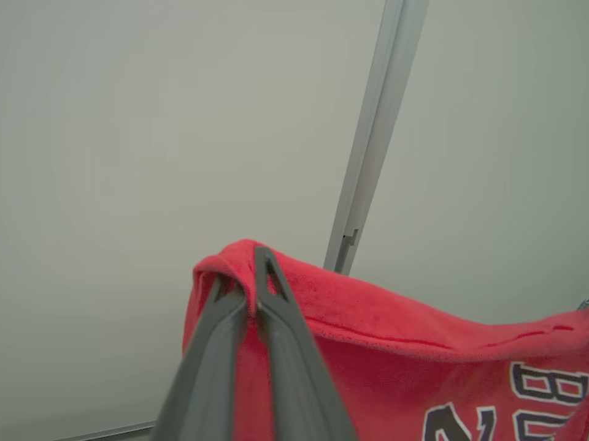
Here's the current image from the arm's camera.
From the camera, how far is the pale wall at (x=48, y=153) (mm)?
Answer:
About 302 mm.
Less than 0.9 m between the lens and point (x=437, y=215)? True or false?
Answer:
True
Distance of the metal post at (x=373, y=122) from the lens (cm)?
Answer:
Approximately 46.3 cm.
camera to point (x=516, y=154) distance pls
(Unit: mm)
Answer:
The depth is 609 mm.
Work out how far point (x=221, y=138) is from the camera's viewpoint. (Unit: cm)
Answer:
Approximately 37.4 cm.
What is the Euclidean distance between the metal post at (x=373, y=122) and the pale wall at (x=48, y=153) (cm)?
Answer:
About 42.6 cm.
